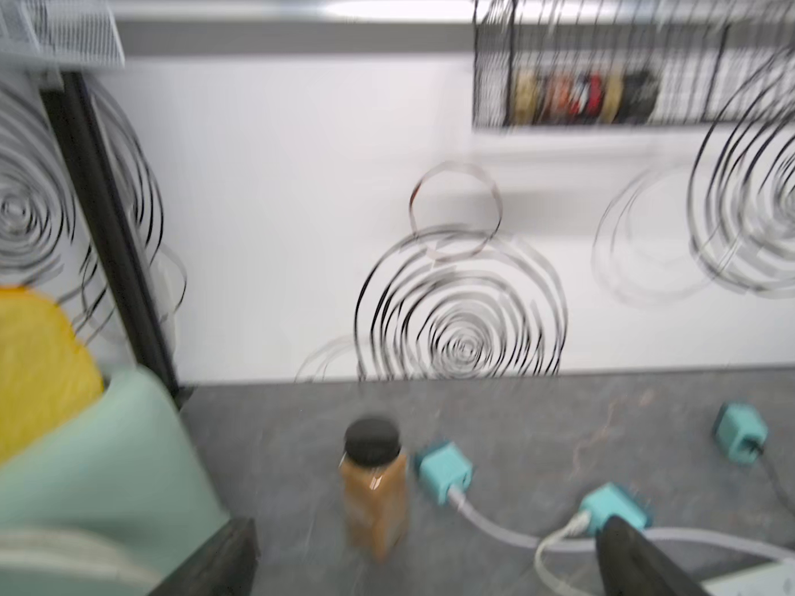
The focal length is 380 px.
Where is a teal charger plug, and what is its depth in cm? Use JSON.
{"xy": [741, 430], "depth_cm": 40.0}
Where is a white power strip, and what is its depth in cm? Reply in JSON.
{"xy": [783, 588], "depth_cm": 26.9}
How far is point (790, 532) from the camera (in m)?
0.339
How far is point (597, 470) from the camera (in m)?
0.399
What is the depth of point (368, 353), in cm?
57.3
